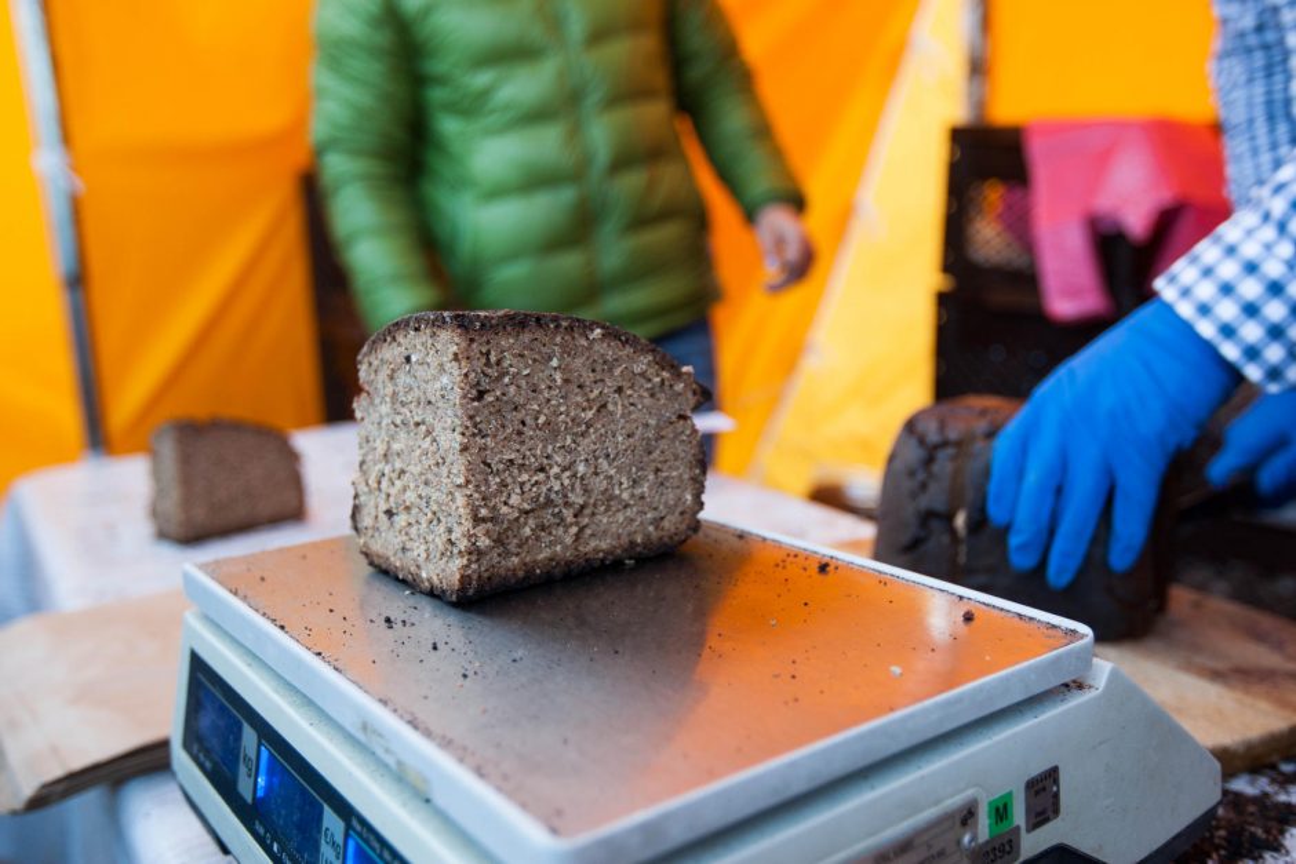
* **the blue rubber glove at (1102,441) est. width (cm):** 8.9
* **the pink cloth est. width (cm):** 21.4
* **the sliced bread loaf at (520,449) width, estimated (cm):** 12.8
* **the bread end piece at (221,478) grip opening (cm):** 10.7
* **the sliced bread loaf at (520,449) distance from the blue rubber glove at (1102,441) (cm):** 35.7
